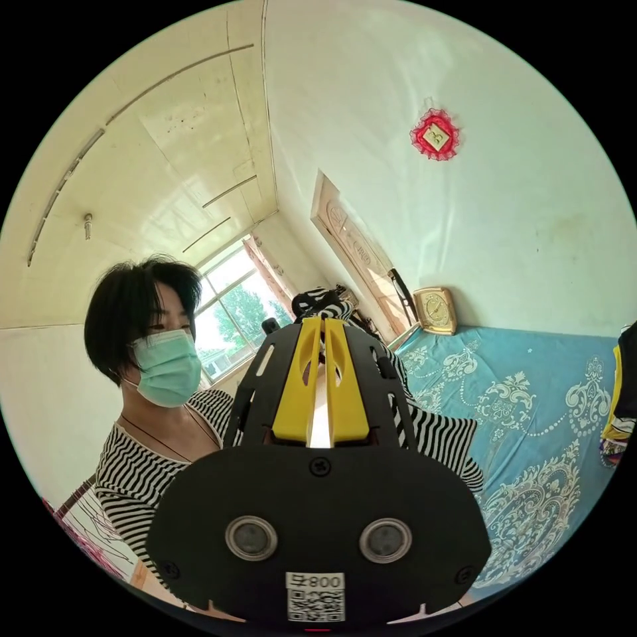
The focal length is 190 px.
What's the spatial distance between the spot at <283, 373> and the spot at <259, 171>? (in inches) ~115.2 in
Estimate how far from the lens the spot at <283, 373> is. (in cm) ~7.9 cm
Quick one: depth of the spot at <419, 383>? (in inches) ~34.7 in
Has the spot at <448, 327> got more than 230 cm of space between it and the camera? nope
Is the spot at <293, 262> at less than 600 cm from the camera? yep
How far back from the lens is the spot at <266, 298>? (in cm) ~341.8 cm
